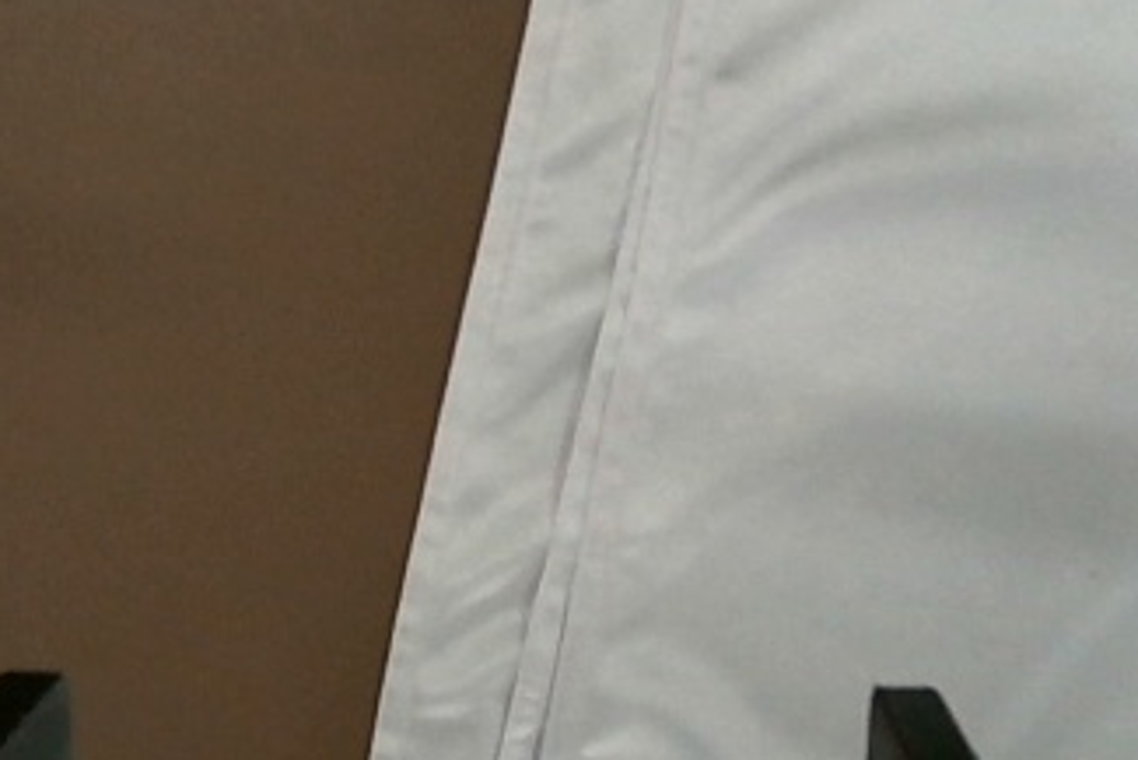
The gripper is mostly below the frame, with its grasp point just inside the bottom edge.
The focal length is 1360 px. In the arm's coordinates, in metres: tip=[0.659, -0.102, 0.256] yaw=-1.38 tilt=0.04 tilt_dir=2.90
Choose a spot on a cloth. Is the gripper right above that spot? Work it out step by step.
Cloth: pixel (1073, 257)
Spot straight below the gripper: (538, 335)
Gap right in the image ≈ 0.164 m
Gap up in the image ≈ 0.022 m
Image right, in the arm's axes = (cos(yaw), sin(yaw)) = (cos(-1.38), sin(-1.38)) = (0.190, -0.982)
Image up, in the arm's axes = (-sin(yaw), cos(yaw)) = (0.982, 0.190)
Move = gap right · image right + gap up · image up = 0.164 · (0.190, -0.982) + 0.022 · (0.982, 0.190) = (0.053, -0.157) m
New position = tip + move = (0.659, -0.102) + (0.053, -0.157) = (0.712, -0.259) m
Distance to move = √(0.053² + (-0.157)²) = 0.166 m
Lined up (within 0.02 m)? 0.166 ≥ 0.02, so no
